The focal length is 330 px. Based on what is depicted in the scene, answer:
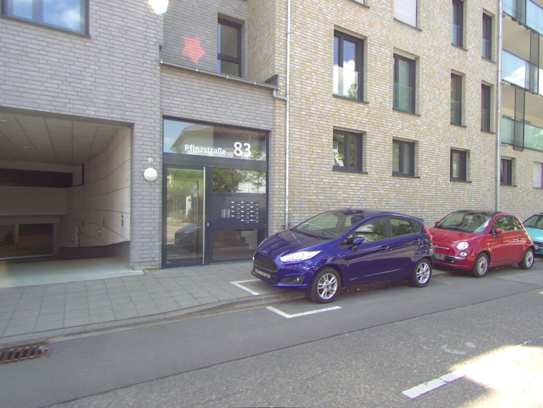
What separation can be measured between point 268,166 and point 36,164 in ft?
46.9

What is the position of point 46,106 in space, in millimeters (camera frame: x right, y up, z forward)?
(-4211, 1744, 6258)

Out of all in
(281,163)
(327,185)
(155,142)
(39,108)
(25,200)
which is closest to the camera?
(39,108)

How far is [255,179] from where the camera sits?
10.6m

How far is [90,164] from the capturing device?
14980 millimetres

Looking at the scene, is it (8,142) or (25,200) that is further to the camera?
(25,200)

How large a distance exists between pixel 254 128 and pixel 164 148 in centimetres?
257

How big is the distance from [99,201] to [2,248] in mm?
16114

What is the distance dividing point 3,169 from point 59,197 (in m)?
2.90

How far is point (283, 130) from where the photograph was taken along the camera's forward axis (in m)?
9.01

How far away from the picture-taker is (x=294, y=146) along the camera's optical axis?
9.17 m

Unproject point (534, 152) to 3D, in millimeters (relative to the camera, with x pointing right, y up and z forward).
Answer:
(13172, 2459, 16742)

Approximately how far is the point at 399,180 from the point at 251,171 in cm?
510

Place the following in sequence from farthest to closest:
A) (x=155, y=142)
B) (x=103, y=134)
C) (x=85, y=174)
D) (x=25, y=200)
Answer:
(x=25, y=200) → (x=85, y=174) → (x=103, y=134) → (x=155, y=142)

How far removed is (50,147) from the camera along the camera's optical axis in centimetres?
1297

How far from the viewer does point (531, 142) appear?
657 inches

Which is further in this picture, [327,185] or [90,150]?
[90,150]

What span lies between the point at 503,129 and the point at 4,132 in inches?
770

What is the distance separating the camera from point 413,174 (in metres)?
12.0

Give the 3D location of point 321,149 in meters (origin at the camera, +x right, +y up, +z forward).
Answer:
(1.46, 1.52, 9.71)

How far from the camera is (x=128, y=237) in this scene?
7.48 meters

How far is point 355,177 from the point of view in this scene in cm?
1035

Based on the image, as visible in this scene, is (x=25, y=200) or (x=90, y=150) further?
(x=25, y=200)
